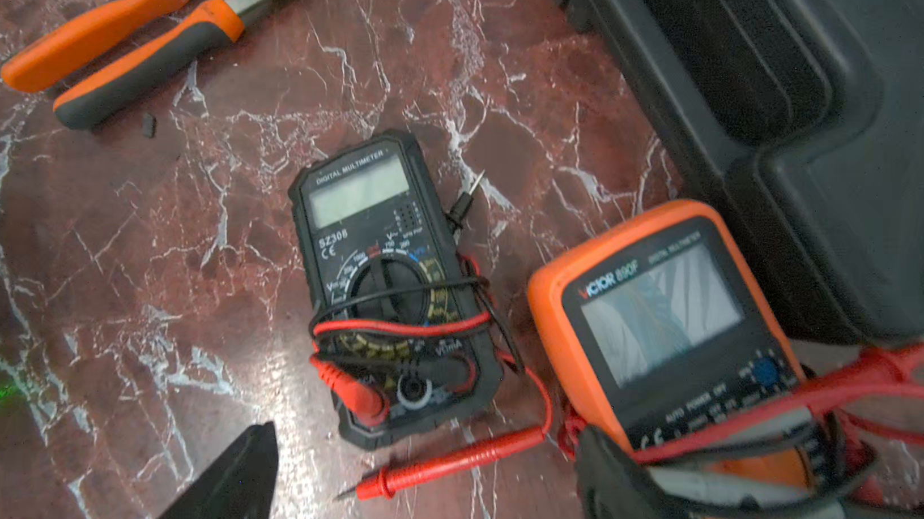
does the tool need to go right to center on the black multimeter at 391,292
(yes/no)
No.
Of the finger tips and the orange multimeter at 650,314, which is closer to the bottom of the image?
The finger tips are closer to the bottom edge than the orange multimeter at 650,314.
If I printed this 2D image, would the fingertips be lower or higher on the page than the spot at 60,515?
The fingertips are higher in the 2D image.
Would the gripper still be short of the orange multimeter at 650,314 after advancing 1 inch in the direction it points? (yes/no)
Yes.
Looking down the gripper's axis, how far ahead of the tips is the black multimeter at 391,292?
2.4 inches from the fingertips.
